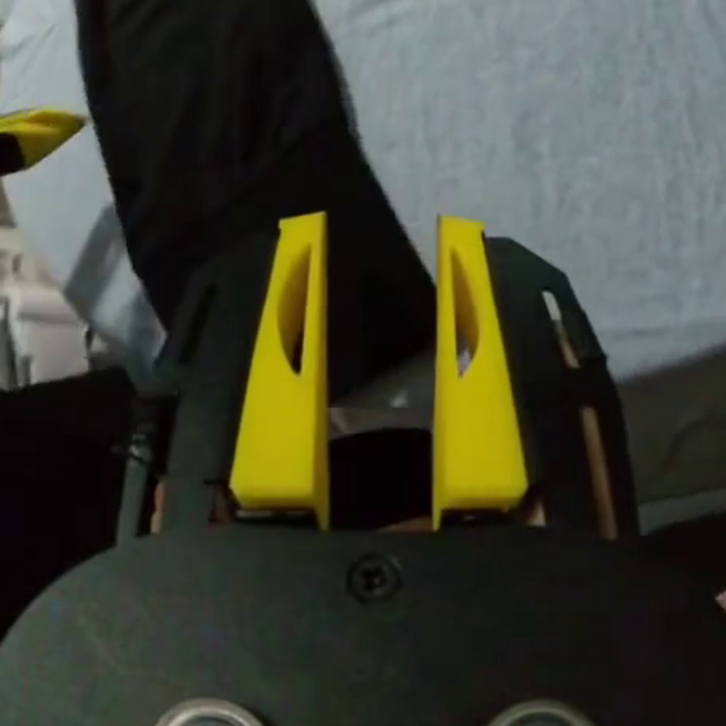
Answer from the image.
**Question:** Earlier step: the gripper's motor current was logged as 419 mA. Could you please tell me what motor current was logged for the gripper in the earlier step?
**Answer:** The logged motor current was 419 mA.

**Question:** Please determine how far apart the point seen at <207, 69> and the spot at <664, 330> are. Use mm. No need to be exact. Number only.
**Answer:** 324

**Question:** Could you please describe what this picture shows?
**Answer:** A black gripper with two yellow fingers is held over a piece of black fabric lying on a light blue-grey cloth surface.

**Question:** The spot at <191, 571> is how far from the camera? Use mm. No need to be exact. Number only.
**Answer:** 55

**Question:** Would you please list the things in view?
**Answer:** Black gripper with yellow fingers, black fabric, light blue-grey cloth, another yellow tip

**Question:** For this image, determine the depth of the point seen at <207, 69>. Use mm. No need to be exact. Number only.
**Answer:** 258

